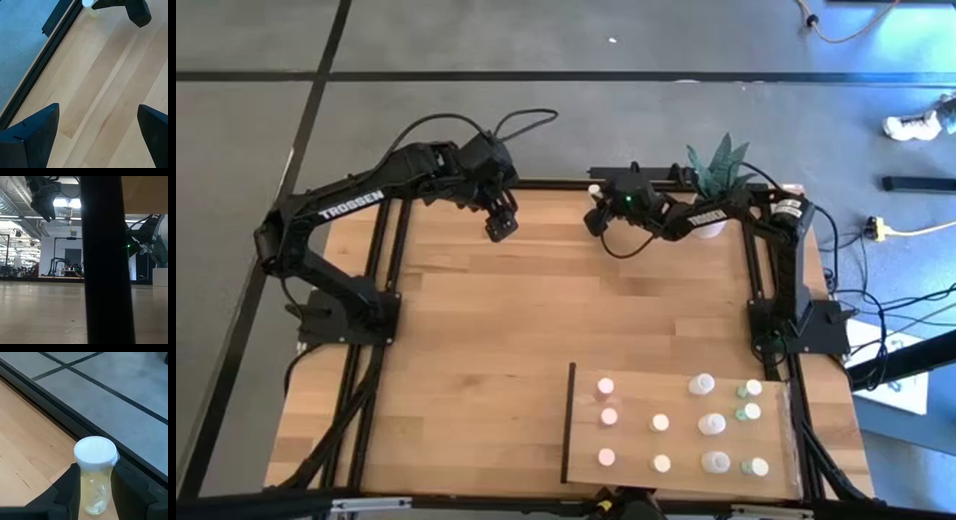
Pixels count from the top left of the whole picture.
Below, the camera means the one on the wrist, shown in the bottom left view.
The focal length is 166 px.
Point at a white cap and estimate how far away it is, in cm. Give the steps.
Position in the image: (95, 451)
Opposite edges: (76, 460), (115, 446)
Apparent size = √((115 - 76)² + (460 - 446)²) = 41 px
True size ≈ 2.7 cm
Depth = focal length × true size / apparent size = 166 × 2.7 / 41 = 10.9 cm
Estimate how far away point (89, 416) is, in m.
1.41
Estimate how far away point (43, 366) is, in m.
1.91
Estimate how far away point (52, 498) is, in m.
0.06
